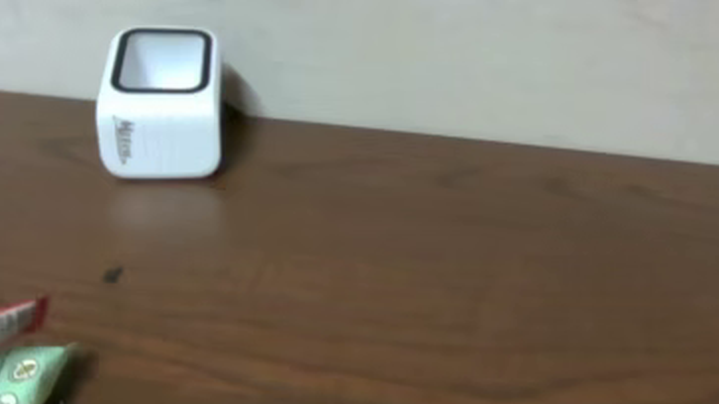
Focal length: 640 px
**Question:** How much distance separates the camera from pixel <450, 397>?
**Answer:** 32.7 cm.

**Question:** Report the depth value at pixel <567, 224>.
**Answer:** 48.5 cm.

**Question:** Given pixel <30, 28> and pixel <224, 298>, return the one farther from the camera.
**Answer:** Pixel <30, 28>.

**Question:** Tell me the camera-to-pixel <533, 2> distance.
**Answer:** 53.3 cm.

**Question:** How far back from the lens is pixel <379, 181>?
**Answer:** 53.1 cm.

